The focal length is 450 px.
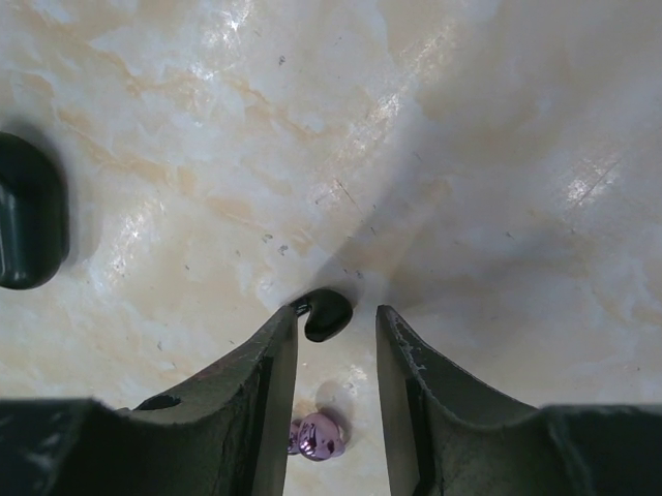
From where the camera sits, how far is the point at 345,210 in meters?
0.142

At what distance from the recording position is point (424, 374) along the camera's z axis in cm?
8.5

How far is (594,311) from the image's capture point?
0.128 m

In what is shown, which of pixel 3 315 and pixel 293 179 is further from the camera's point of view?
pixel 3 315

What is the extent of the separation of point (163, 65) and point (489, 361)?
0.468 ft

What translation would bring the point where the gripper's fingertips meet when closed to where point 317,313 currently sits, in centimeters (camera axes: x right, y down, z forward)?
(-0.7, 0.1, 0.8)

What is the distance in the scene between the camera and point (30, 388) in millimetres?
263

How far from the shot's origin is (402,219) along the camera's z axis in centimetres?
13.7

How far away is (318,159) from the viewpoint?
0.138 m

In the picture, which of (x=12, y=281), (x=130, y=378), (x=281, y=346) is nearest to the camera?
(x=281, y=346)

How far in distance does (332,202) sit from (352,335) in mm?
51

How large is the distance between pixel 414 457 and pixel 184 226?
0.416 feet

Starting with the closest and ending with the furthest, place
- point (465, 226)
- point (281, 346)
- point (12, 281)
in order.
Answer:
point (281, 346) < point (465, 226) < point (12, 281)

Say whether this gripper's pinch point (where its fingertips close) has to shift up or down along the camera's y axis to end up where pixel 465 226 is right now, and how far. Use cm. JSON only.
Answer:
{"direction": "up", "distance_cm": 2.8}

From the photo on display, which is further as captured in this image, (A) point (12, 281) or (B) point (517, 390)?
(A) point (12, 281)

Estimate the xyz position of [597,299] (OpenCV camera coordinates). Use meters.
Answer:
(0.077, 0.015, 0.126)

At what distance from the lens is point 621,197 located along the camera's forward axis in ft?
0.369

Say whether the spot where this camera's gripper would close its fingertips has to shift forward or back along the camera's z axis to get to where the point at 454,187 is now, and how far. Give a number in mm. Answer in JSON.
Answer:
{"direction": "back", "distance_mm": 22}

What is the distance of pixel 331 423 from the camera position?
182mm

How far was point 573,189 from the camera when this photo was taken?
0.379ft

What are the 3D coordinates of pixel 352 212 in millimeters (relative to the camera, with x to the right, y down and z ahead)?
(7, -11, 142)

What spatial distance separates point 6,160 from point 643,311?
0.216m

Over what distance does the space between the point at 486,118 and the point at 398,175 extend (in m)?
0.029

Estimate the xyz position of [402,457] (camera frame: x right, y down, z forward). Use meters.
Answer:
(0.014, 0.039, 0.083)

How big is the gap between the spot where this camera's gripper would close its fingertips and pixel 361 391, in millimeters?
43

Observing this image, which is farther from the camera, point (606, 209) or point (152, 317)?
point (152, 317)

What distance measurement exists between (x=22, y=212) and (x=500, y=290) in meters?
0.172
